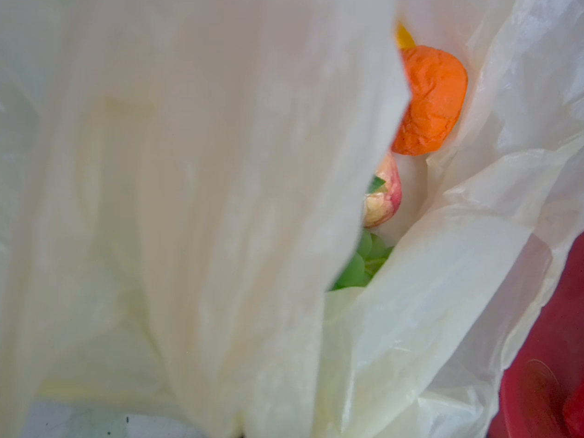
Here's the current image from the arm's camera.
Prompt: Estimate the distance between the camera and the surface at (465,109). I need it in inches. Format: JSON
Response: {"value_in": 8.5}

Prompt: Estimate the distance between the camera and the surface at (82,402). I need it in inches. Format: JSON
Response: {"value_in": 4.9}

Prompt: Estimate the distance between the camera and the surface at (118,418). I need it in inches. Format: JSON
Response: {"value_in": 5.1}

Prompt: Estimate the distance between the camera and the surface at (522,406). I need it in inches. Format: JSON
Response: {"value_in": 9.8}

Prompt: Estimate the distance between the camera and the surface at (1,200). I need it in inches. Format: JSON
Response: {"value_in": 4.9}

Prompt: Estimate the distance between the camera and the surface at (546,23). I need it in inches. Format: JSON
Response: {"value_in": 7.9}

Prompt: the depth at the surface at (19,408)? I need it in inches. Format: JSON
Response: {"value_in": 4.5}

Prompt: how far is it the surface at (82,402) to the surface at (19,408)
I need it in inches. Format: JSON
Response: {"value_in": 0.8}

